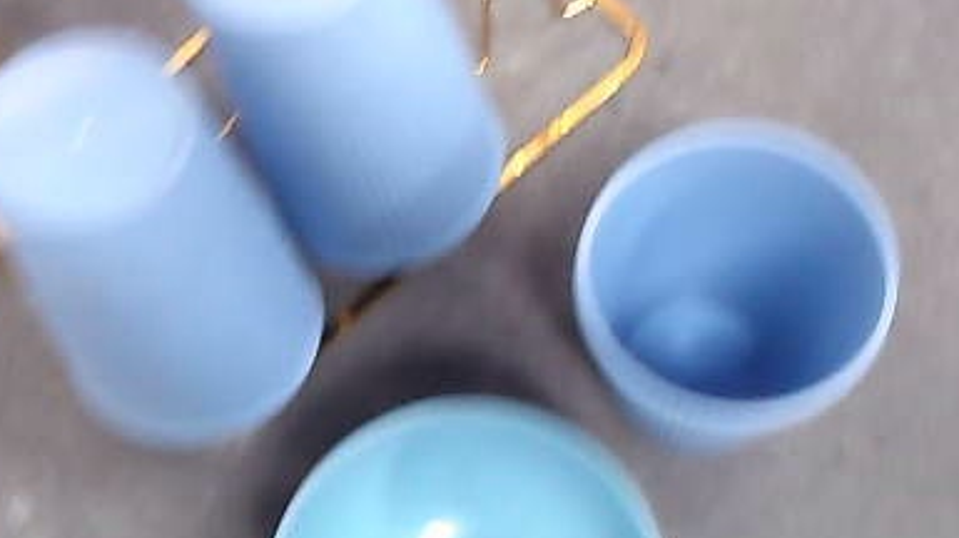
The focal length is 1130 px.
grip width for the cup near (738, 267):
8.8 cm
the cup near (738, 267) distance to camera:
37.2 cm
